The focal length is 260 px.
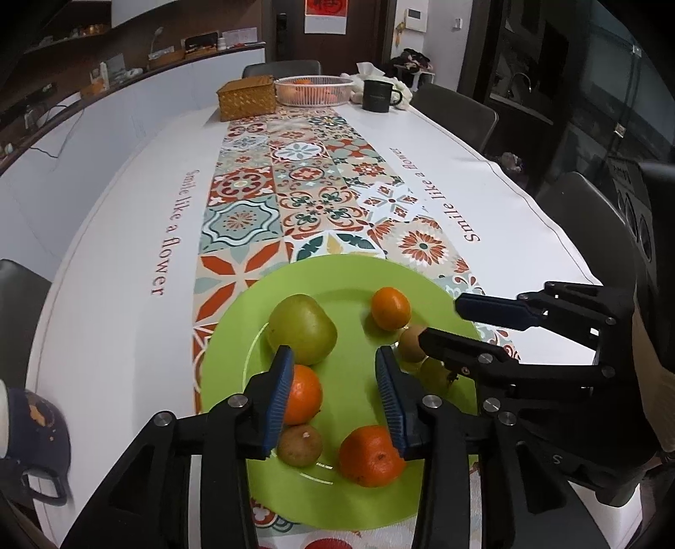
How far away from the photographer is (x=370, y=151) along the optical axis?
0.43m

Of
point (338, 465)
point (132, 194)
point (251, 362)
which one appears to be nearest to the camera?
point (338, 465)

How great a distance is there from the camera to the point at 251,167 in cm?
37.9

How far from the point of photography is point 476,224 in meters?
0.32

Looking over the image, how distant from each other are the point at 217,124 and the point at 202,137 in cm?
9.6

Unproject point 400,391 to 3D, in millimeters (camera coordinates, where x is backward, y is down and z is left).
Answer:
(-85, 37, -23)

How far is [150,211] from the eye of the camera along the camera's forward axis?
0.31 metres

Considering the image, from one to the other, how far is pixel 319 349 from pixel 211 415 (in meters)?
0.10

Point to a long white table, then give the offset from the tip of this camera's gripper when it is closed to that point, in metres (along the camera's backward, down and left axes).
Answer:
(118, 270), offset (-0.110, -0.055, 0.268)

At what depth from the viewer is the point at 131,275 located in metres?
0.24

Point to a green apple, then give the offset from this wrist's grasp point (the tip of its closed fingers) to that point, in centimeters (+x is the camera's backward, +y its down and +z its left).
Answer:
(302, 330), offset (-3.0, -0.8, 2.0)

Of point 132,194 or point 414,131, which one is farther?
point 414,131

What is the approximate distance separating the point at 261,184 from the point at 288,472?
13.72 inches

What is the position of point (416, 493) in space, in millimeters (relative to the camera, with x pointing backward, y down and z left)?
(-122, 132, -53)

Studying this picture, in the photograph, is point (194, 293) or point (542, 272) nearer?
point (194, 293)

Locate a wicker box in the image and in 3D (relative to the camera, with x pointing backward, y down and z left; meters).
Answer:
(247, 97), at (-0.522, -0.498, 0.229)

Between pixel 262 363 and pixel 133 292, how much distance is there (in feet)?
0.59

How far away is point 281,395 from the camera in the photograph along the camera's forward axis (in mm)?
91

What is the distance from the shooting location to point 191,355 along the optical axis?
0.19 meters

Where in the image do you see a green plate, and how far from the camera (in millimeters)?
(350, 279), 226 millimeters

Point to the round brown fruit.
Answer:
(411,342)

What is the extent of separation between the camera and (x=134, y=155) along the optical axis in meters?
0.47

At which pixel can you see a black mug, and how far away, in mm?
(378,96), 582 mm
